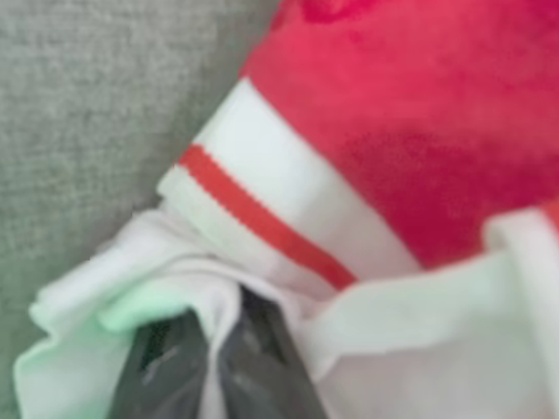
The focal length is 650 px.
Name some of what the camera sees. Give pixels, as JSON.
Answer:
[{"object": "white sleeve", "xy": [415, 397]}]

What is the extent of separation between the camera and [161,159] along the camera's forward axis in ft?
0.271

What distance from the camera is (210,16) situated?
8.3cm

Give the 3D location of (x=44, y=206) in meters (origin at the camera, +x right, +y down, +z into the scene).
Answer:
(-0.029, -0.001, 0.077)

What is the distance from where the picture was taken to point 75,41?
7.6 cm

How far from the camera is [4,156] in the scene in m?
0.074

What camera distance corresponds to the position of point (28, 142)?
0.247 ft

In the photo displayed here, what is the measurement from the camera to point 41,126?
0.076 metres

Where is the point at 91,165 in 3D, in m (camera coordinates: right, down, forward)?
(-0.023, -0.006, 0.079)

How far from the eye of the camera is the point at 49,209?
7.7cm

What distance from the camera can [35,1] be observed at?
74mm
